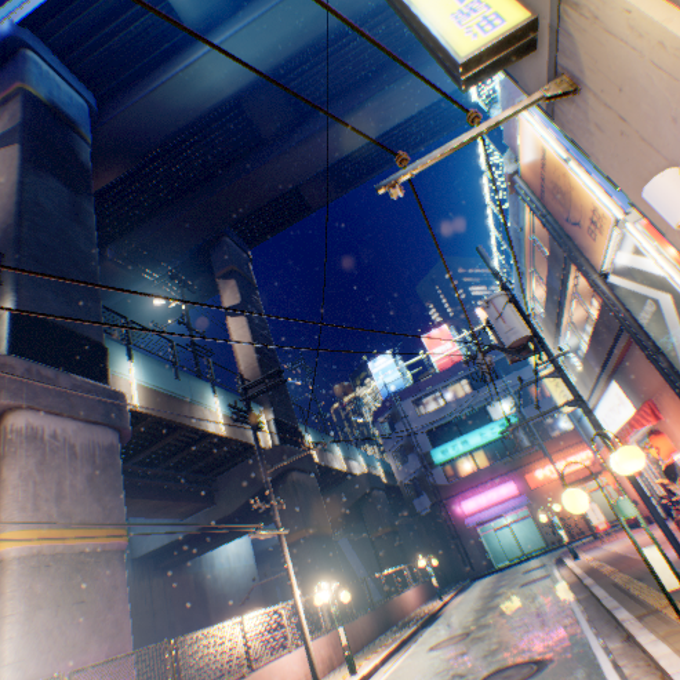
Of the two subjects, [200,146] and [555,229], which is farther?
[200,146]

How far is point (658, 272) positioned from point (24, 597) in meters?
14.7

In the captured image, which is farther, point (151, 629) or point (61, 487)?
point (151, 629)

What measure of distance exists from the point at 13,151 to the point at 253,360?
1441 centimetres

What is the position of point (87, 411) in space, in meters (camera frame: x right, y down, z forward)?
(-6.88, 1.95, 12.08)

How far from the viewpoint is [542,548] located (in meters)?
32.8

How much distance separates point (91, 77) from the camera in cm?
2106

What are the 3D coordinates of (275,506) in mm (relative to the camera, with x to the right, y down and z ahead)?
(-2101, 5384, 14329)

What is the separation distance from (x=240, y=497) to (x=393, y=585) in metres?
15.7

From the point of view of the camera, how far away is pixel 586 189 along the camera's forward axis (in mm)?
10785

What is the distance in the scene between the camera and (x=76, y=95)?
20.1 metres

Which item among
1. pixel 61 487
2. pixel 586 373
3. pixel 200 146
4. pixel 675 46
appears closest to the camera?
pixel 675 46

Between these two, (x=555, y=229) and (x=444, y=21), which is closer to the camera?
(x=444, y=21)

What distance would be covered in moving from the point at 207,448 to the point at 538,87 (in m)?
19.5

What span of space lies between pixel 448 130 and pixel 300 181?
11.3 metres

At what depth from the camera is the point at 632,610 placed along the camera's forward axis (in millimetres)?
7599

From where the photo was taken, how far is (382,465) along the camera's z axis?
4319 centimetres

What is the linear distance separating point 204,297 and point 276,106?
14.9 meters

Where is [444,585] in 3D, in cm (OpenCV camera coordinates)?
(789, 1851, 3349)

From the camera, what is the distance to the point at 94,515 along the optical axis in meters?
10.9

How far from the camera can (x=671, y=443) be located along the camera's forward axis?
46.5ft

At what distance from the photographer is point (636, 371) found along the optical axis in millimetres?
14698

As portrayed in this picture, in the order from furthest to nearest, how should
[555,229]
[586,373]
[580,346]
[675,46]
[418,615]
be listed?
1. [580,346]
2. [418,615]
3. [586,373]
4. [555,229]
5. [675,46]
